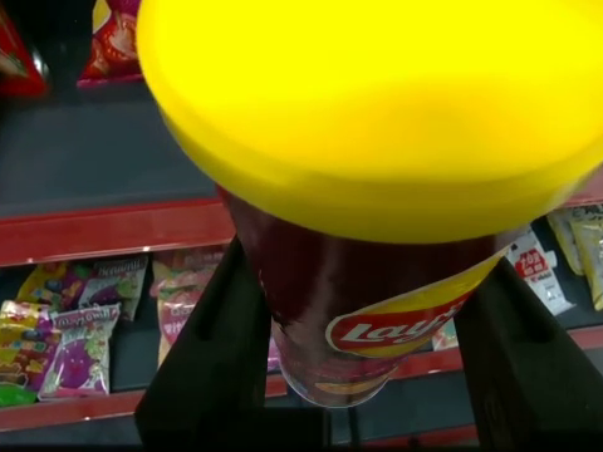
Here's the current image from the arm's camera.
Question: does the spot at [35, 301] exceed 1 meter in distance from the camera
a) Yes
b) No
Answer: b

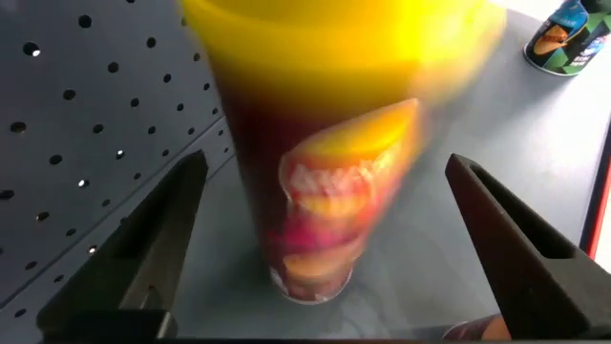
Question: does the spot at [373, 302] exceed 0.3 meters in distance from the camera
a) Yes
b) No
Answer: b

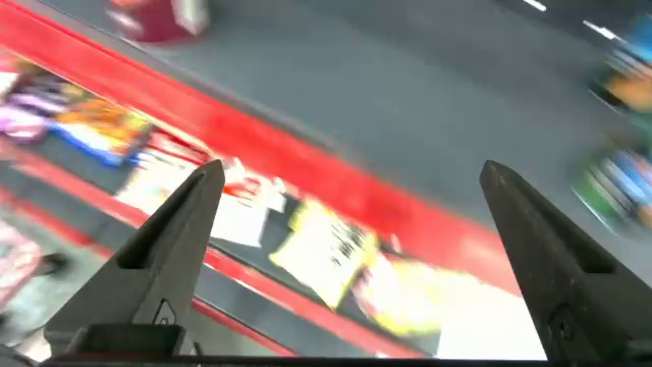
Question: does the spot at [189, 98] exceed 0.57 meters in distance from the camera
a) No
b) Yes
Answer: a

